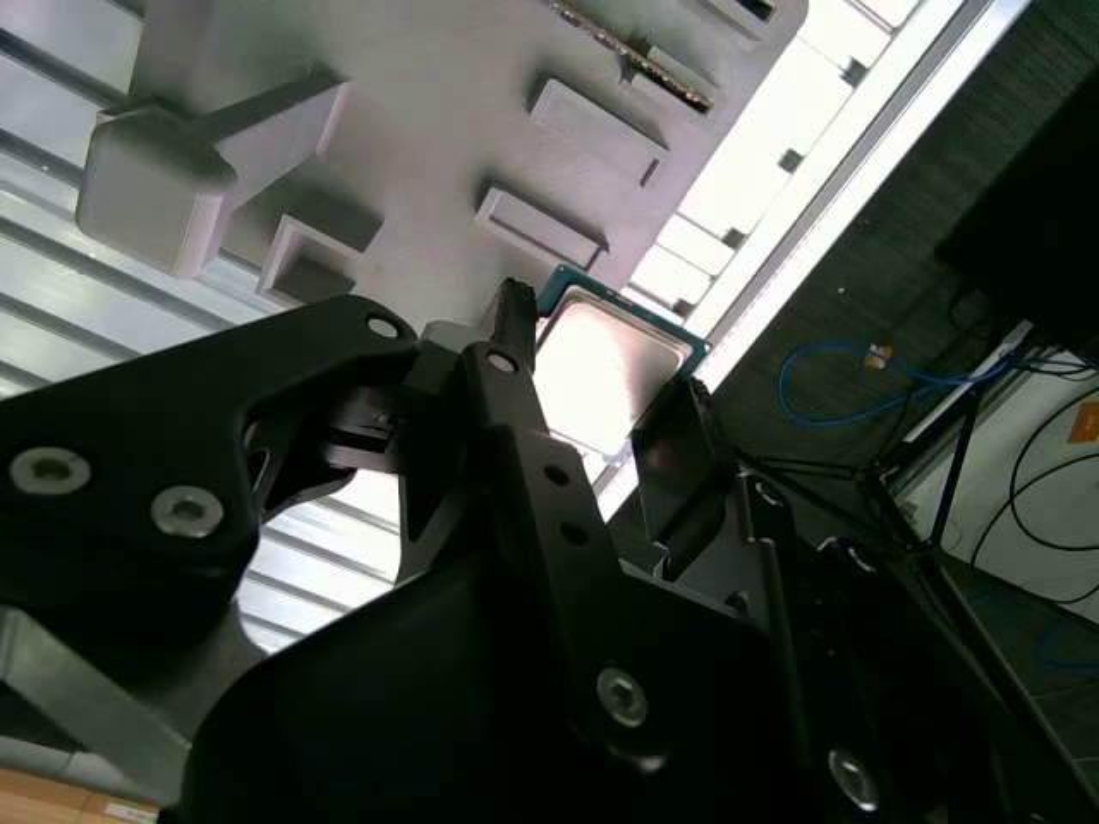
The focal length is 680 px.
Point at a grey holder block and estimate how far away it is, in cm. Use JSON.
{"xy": [562, 110], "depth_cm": 26.4}
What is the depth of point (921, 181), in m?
1.113
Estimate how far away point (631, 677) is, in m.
0.066
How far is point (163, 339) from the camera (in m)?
0.335
